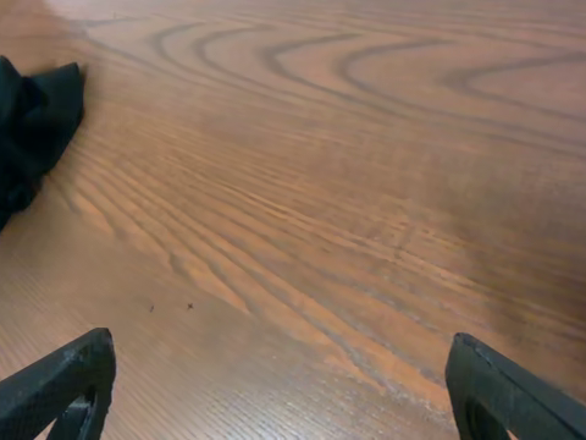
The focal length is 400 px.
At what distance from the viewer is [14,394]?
6.2 centimetres

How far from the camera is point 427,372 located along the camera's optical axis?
0.792ft

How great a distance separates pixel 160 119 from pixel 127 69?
13.3cm

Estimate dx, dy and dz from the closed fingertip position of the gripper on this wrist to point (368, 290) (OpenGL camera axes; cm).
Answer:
(5.5, -1.4, -18.1)

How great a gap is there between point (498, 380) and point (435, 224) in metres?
0.215

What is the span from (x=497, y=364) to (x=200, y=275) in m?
0.279

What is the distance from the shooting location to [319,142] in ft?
1.143

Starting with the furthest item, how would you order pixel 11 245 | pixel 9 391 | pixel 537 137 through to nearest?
pixel 11 245, pixel 537 137, pixel 9 391

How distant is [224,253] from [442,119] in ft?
0.680

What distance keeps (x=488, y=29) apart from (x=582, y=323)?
0.807 feet

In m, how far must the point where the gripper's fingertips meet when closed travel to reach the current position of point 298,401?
0.185

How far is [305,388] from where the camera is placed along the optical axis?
26.2 cm

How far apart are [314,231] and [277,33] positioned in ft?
0.830

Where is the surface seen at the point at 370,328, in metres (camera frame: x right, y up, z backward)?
(0.051, -0.072, -0.264)

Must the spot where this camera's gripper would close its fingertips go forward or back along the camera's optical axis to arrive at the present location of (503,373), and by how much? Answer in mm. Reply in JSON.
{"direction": "back", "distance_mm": 20}

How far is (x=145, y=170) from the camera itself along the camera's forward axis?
41.4 cm

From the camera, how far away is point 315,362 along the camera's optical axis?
0.267 m

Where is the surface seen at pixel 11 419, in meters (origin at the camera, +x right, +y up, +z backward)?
(-0.044, -0.031, -0.059)

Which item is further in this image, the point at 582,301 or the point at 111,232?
the point at 111,232

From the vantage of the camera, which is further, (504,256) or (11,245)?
(11,245)

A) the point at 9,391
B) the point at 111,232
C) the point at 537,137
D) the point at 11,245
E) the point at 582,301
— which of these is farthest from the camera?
the point at 11,245

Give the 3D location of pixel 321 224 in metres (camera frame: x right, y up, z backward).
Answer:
(0.022, -0.003, -0.312)

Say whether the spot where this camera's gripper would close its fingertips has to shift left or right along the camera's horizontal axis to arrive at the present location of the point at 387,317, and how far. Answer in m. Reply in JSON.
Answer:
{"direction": "right", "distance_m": 0.066}

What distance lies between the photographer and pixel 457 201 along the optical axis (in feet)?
0.926

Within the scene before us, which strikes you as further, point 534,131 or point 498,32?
point 498,32

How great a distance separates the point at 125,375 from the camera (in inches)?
12.31

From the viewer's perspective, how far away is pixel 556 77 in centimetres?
29.7
